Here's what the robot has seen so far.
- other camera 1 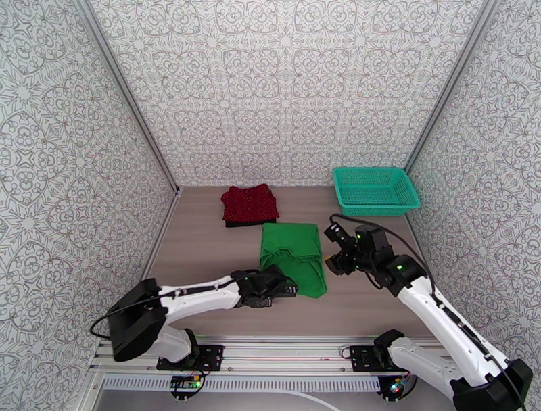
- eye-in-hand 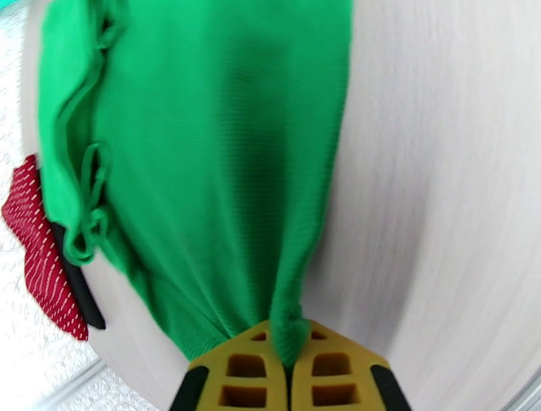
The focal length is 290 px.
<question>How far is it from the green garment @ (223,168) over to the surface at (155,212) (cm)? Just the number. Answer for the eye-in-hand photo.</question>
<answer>6.2</answer>
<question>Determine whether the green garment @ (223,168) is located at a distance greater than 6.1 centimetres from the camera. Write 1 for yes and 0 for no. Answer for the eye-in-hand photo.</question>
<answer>1</answer>
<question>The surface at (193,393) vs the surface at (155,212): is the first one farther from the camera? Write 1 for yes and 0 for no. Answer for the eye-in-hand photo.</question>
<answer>0</answer>
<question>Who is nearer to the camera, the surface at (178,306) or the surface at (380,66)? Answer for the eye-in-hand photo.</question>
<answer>surface at (380,66)</answer>
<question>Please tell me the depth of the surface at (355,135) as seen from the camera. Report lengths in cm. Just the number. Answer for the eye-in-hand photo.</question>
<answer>9.5</answer>
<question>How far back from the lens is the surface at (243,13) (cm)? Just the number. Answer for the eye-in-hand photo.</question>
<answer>9.0</answer>
